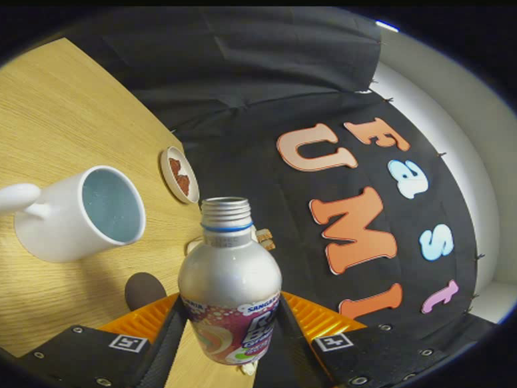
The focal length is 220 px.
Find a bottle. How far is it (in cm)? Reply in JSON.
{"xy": [230, 276], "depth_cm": 10.8}
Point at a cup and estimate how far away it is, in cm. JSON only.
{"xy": [78, 216], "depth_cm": 10.9}
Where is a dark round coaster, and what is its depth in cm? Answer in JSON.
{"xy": [144, 288], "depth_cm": 31.0}
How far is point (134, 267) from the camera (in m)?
0.306
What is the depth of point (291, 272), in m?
0.761
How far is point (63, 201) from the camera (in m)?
0.107
